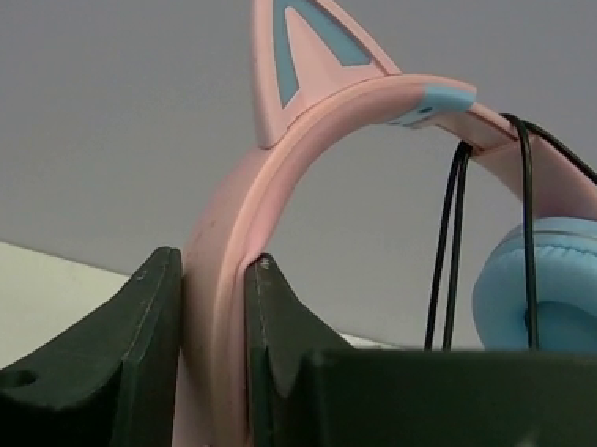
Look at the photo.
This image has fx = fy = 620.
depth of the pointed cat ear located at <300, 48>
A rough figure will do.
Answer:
15 centimetres.
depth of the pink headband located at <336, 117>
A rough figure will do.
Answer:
15 centimetres.
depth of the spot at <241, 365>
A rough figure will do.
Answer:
12 centimetres.
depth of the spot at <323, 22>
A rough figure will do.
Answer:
16 centimetres.
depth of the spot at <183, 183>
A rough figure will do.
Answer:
68 centimetres.
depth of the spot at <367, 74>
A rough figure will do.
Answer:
16 centimetres.
